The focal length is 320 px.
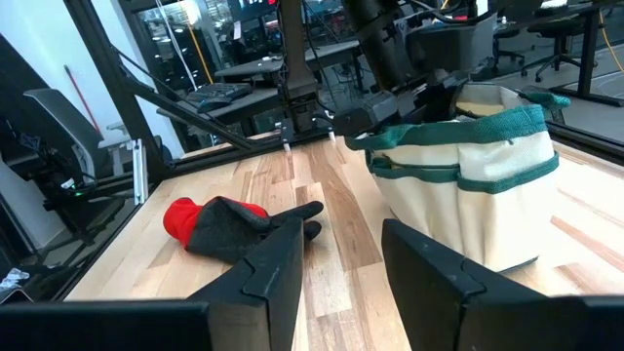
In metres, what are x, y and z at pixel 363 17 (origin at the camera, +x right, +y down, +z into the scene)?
(0.042, -0.142, 0.279)

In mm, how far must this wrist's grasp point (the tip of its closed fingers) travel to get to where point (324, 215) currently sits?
333

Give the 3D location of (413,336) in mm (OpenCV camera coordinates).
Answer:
(26, 42, 82)

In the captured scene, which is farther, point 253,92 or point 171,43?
point 171,43

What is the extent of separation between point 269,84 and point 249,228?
3.046 ft

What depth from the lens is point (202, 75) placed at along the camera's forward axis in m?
2.95

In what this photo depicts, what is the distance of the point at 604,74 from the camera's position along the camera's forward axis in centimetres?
290.5

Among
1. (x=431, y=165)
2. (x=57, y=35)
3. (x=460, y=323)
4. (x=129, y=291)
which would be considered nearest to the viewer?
(x=460, y=323)

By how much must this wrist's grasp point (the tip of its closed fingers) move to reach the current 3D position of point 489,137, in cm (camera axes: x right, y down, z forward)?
(10.7, -4.5, 10.3)

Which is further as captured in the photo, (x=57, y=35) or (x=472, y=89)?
(x=57, y=35)

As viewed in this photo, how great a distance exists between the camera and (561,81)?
2.97 meters

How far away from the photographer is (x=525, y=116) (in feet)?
0.67

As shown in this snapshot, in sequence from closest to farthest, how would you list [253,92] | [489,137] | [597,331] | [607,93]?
[597,331] → [489,137] → [253,92] → [607,93]

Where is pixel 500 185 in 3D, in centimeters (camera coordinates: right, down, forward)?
(13.1, 0.6, 22.2)

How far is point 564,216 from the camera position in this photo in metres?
0.33

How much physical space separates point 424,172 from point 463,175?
0.03m

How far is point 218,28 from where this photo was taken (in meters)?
2.90

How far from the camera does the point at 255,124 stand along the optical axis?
1.14 meters

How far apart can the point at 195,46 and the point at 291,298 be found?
321.7 cm

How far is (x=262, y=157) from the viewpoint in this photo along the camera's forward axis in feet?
2.37

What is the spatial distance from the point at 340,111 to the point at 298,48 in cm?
39.8

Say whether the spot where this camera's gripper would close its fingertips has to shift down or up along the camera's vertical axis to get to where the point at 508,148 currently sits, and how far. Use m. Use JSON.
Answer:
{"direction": "up", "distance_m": 0.038}

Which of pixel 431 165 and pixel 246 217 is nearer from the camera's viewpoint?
pixel 431 165

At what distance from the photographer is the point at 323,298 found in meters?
0.30

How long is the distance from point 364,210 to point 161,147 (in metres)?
0.55

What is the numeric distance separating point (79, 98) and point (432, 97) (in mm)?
2807

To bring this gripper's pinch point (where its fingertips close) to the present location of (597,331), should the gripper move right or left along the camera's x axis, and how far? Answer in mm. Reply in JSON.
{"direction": "right", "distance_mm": 22}
